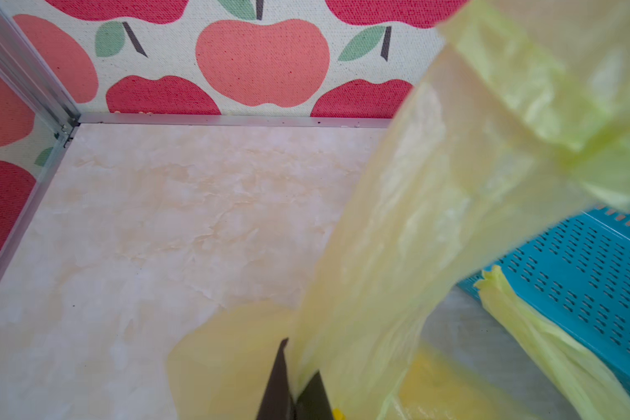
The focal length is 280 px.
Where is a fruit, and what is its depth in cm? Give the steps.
Pixel: (360, 98)
Edge pixels: (361, 79), (361, 117)
Apparent span = 117 − 79 = 38 px
True span ≈ 6.0 cm
Distance = focal length × true span / apparent span = 280 × 6.0 / 38 = 44.2 cm
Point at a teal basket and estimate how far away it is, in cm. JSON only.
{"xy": [609, 273], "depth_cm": 32.9}
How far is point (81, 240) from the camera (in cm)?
33.8
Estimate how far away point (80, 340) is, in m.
0.285
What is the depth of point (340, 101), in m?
0.452
